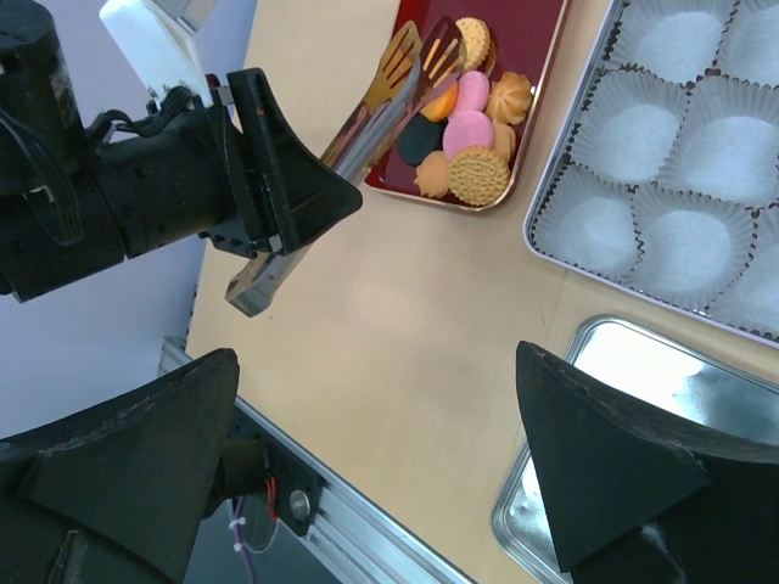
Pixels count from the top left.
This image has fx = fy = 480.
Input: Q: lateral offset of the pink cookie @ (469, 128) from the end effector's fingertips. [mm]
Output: Right 66 mm.
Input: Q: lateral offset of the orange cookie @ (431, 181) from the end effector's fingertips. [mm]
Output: Right 39 mm.
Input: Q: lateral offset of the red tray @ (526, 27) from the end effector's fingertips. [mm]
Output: Right 112 mm.
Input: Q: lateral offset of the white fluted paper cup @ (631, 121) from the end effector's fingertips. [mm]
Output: Right 161 mm.
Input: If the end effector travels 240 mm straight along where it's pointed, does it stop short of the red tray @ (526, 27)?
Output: Yes.
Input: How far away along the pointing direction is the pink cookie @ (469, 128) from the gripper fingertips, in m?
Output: ~0.253 m.
